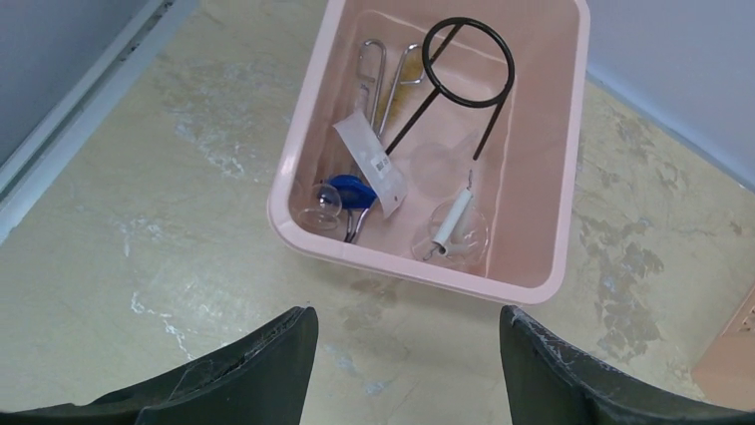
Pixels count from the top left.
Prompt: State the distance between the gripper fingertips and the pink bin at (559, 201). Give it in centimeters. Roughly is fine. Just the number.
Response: 22

